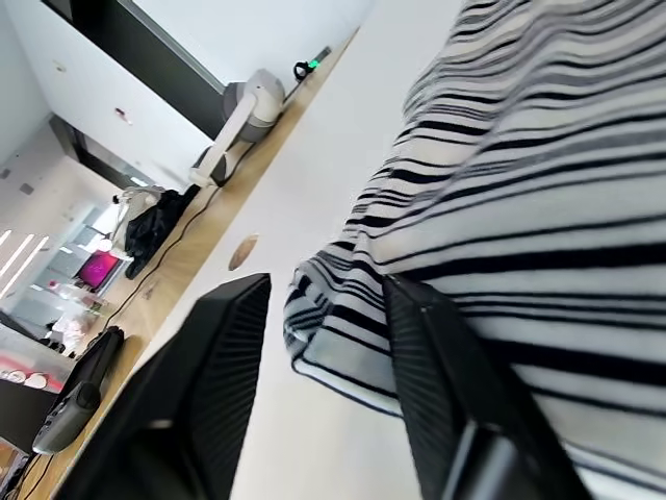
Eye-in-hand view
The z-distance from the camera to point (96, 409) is 15.8 in.
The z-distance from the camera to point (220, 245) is 16.7 in.
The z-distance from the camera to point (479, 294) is 3.6 in.
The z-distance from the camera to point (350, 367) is 4.0 in.
